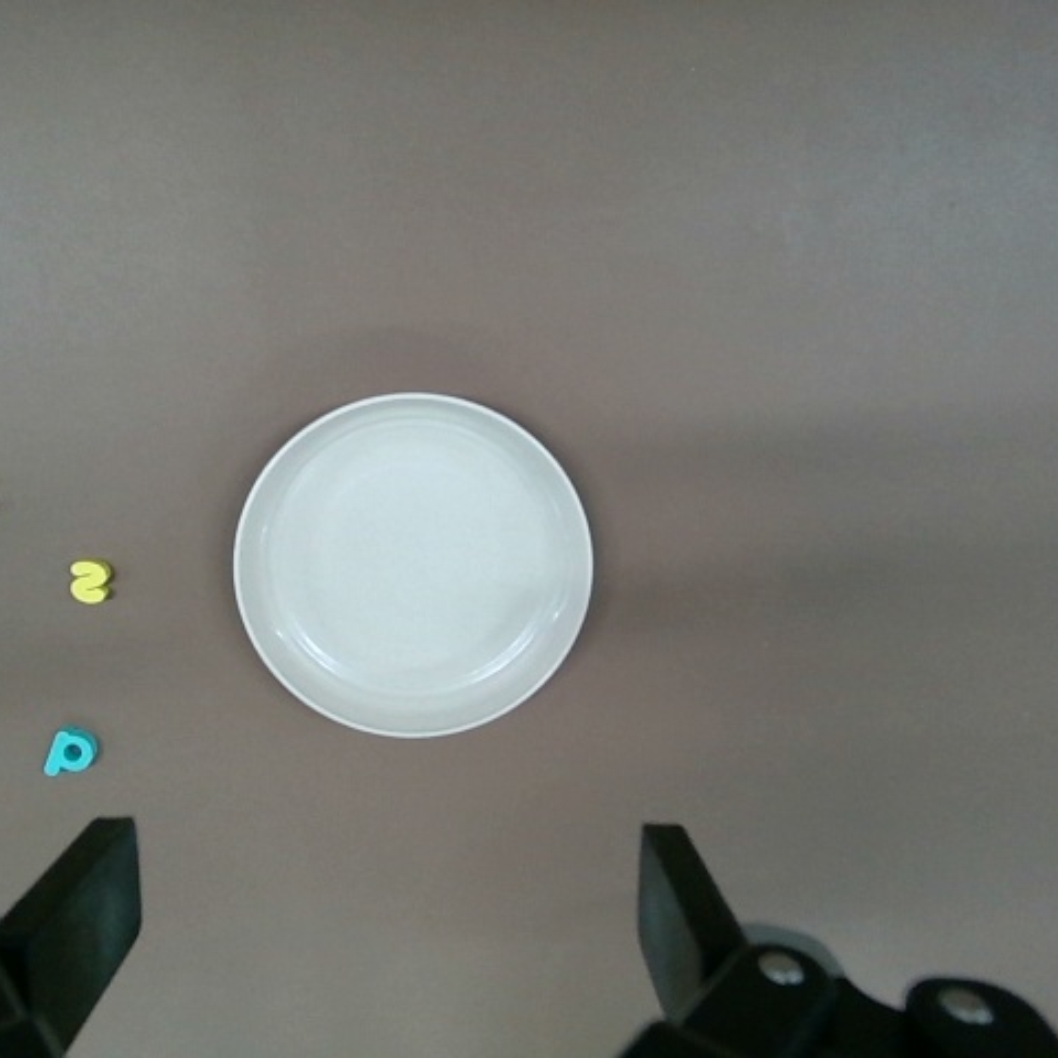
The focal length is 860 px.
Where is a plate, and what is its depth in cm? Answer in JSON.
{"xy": [415, 556], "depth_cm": 49.0}
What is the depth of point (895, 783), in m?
0.537
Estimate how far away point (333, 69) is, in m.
0.430
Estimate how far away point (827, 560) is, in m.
0.502
